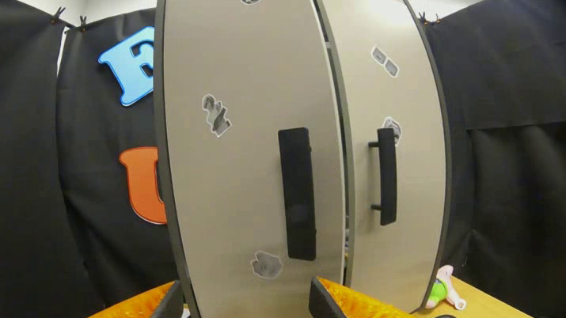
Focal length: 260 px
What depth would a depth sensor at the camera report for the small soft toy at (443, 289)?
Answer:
about 54 cm
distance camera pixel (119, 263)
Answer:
about 73 cm
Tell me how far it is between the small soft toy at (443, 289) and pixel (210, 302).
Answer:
about 66 cm
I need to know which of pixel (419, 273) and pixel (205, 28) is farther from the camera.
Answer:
pixel (419, 273)
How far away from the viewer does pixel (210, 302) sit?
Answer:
about 33 cm
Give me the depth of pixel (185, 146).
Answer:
about 32 cm
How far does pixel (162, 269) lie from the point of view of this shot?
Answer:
about 76 cm
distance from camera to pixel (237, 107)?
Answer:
about 28 cm
